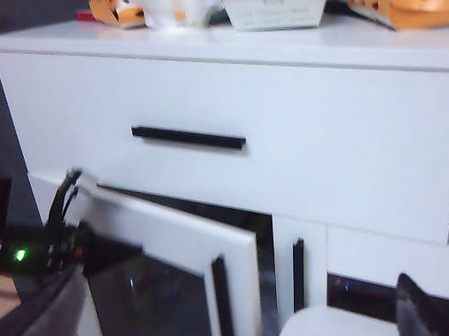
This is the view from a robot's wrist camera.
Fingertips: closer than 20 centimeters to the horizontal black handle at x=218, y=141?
No.
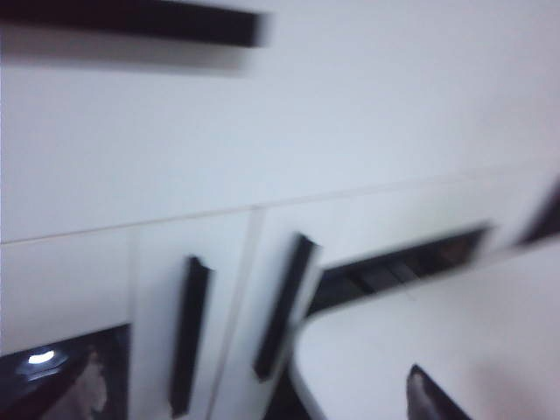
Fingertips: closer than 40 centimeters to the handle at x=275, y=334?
Yes.
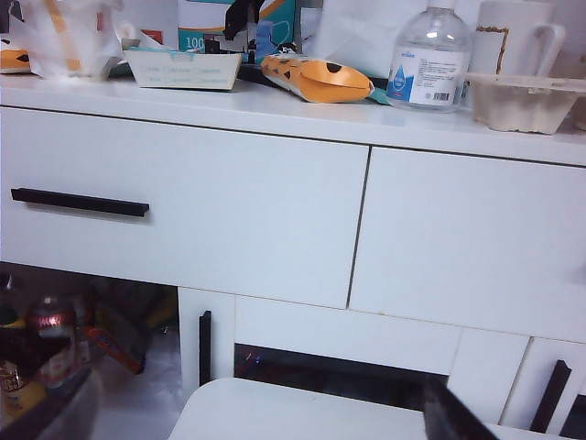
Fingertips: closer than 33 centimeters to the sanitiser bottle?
No.
